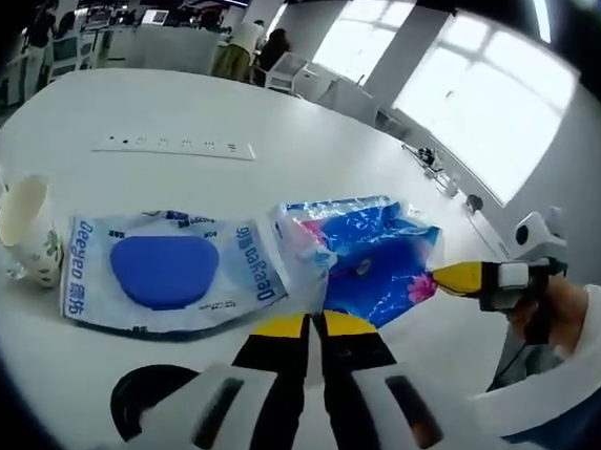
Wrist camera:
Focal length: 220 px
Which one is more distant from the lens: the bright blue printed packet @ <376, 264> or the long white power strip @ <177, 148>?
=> The long white power strip.
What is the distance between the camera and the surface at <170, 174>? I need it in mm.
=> I'd estimate 263 mm.
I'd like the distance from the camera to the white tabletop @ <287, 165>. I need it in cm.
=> Its depth is about 41.0 cm.
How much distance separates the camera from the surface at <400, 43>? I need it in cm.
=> The surface at <400, 43> sits about 193.8 cm away.
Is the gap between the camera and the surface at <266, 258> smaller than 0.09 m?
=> No
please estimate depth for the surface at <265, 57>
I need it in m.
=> Around 2.195 m.
